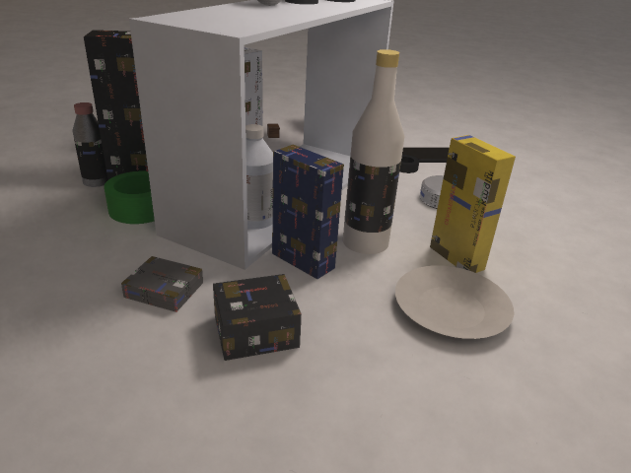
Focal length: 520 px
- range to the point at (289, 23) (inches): 28
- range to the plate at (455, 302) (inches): 29
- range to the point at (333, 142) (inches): 45
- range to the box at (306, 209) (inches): 28
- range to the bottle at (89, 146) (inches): 37
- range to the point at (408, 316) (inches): 28
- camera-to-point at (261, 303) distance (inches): 24
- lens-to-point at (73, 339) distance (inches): 25
